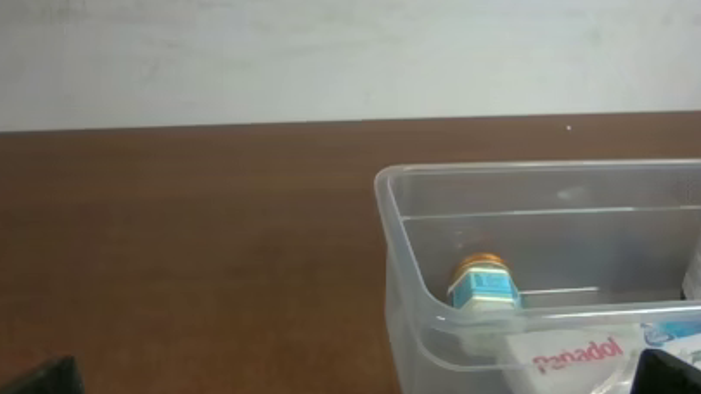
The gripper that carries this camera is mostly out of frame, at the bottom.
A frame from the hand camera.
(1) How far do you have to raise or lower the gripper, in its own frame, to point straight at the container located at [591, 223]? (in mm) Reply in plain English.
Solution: The up/down offset of the container located at [591, 223] from the tool axis, in the gripper's own frame, is 105 mm down.
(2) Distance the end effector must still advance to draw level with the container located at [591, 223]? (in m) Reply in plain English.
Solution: Along where the gripper points, the separation between its tips and the container located at [591, 223] is 0.235 m.
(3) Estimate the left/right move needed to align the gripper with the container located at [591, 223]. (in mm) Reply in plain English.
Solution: The arm's lateral step to align the jaws with the container located at [591, 223] is 143 mm right.
